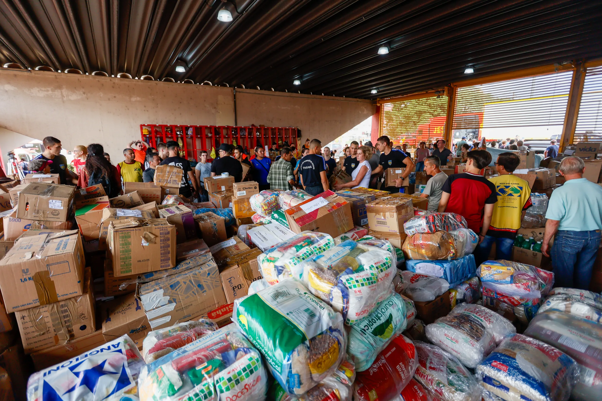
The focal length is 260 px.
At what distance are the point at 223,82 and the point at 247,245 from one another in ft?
27.0

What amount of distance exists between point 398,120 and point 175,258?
1255cm

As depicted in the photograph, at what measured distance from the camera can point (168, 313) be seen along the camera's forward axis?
5.67 feet

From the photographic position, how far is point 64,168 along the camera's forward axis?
12.0 ft

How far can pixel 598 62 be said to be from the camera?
266 inches

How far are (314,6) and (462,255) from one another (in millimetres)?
4293

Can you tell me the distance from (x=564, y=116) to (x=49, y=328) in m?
11.4

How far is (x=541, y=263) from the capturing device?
298 centimetres

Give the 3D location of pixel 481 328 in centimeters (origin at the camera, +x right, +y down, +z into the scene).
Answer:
(101, 71, 143)

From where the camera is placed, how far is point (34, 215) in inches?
77.8

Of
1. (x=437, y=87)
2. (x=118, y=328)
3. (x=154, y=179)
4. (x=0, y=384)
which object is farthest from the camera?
(x=437, y=87)

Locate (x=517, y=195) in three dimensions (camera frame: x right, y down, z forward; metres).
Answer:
(2.16, -0.05, 2.55)

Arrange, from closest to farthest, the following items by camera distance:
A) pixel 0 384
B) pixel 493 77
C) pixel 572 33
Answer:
pixel 0 384 < pixel 572 33 < pixel 493 77

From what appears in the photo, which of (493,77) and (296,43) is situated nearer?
(296,43)

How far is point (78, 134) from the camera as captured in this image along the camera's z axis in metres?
7.51

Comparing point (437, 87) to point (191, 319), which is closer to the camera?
point (191, 319)

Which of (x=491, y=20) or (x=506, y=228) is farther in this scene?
(x=491, y=20)

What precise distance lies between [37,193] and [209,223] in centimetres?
131

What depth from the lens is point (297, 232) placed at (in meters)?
2.04

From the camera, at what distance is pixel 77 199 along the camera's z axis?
2436mm

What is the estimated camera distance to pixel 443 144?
24.0 feet

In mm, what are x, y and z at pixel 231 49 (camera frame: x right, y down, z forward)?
(-1547, -3384, 5715)

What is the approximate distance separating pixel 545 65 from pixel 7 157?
15354mm
